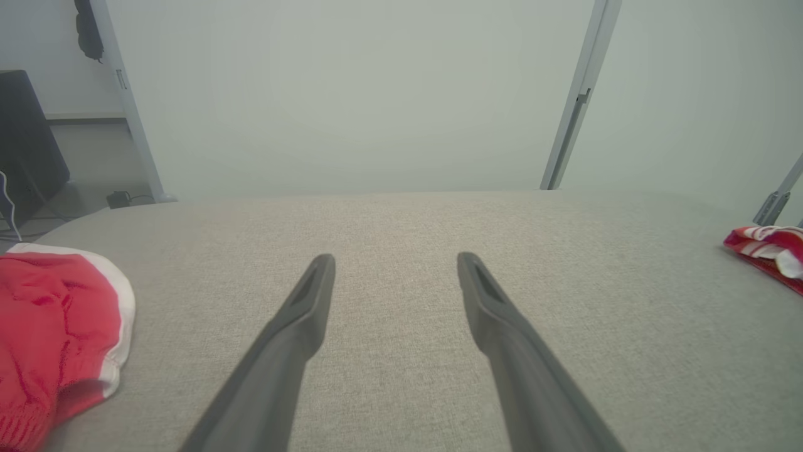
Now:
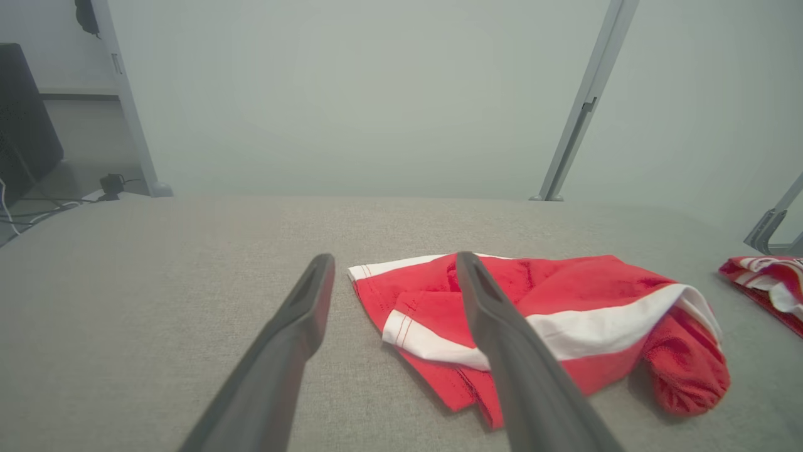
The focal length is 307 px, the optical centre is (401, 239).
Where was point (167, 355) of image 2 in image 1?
[181, 339]
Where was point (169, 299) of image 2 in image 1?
[181, 289]
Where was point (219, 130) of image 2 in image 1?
[222, 140]
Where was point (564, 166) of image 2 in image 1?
[563, 157]
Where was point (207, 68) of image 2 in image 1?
[209, 79]
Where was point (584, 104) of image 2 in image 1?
[579, 96]
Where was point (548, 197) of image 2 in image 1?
[549, 190]
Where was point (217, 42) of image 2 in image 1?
[217, 53]
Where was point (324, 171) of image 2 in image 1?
[326, 175]
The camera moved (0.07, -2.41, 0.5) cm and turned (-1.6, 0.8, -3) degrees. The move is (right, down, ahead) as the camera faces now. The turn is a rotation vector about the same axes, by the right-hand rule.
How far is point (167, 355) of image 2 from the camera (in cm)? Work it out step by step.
Match in image 1: (181, 339)
Lens distortion: too large to triangulate
Depth ≈ 21.2 cm
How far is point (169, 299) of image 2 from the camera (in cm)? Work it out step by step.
Match in image 1: (181, 289)
Lens distortion: small
With the camera's turn undone = (181, 289) rotated by (1.6, -0.8, 3) degrees = (173, 269)
Shift in y = 269 - 299 = -30 px
Pixels from centre = 269 - 239 = 30 px
Depth = (focal length * move down - pixels from centre * move ahead) / shift = (307 * (-2.41) - 30 * 0.5) / (-30) = (-739.87 - 15) / (-30) = -754.87 / (-30) = 25.2 cm
